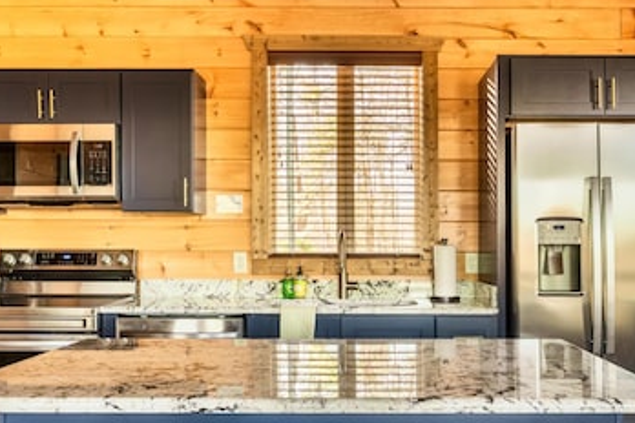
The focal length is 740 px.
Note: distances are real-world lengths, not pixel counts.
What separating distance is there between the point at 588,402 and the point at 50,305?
3.33 metres

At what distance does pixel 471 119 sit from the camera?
4.13 m

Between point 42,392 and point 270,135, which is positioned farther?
point 270,135

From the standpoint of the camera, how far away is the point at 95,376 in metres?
1.69

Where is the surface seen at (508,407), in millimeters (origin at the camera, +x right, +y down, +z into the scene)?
(368, 378, 1386)

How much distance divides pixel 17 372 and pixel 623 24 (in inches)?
144

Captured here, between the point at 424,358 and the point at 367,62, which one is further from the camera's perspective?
the point at 367,62

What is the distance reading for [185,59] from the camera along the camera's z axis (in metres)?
4.24

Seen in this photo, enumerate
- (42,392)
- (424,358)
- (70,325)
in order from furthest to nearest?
1. (70,325)
2. (424,358)
3. (42,392)

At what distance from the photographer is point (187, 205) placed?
3.89 meters

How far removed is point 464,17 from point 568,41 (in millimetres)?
600

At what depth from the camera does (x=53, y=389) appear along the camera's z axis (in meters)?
1.55

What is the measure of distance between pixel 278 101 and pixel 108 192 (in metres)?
1.06

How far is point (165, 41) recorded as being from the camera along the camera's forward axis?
4250 millimetres

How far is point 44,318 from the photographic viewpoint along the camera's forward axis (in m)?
3.67

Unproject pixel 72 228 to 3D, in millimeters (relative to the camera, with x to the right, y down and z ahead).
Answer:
(-1362, 100, 4191)

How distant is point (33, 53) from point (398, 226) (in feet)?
7.47

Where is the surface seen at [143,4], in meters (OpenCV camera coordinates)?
(-0.97, -1.16, 4.26)

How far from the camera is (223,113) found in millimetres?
4221

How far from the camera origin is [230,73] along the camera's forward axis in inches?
166

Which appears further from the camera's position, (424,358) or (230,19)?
(230,19)

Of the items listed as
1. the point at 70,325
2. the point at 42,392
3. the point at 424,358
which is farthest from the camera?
the point at 70,325

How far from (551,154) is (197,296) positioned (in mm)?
2060
